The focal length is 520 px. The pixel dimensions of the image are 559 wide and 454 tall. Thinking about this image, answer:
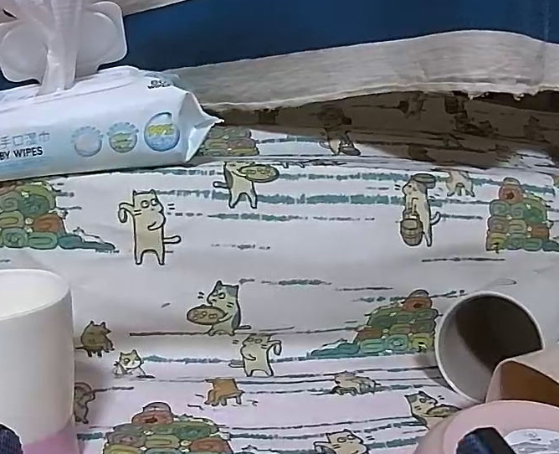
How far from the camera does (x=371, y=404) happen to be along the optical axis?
331 mm

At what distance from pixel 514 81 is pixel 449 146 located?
148 mm

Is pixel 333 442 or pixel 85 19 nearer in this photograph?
pixel 333 442

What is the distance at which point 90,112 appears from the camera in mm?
322

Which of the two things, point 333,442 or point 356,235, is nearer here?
point 333,442

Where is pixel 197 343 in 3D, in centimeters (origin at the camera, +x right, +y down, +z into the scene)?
(-6.0, 8.6, 36.9)

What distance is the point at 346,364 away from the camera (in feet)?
1.252

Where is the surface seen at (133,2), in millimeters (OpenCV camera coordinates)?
(-117, -190, 391)

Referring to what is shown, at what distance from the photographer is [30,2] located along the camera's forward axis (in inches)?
12.00

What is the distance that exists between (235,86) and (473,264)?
0.246 m

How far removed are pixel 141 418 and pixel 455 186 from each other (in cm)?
28.9

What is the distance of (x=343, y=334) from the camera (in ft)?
1.321

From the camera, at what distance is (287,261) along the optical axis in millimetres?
364

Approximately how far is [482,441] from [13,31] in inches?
15.27

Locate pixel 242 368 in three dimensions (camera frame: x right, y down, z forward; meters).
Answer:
(-0.027, 0.106, 0.378)

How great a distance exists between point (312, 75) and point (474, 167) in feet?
0.538

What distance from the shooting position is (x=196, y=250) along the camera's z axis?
0.351m

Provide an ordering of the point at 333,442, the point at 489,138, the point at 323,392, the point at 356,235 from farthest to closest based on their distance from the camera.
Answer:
the point at 489,138, the point at 356,235, the point at 323,392, the point at 333,442

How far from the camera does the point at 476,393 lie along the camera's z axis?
0.344 meters

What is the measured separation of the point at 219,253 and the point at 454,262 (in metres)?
0.185

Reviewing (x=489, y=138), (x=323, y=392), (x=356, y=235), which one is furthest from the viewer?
(x=489, y=138)

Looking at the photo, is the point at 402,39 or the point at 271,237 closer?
the point at 271,237

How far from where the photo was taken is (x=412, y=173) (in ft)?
1.269
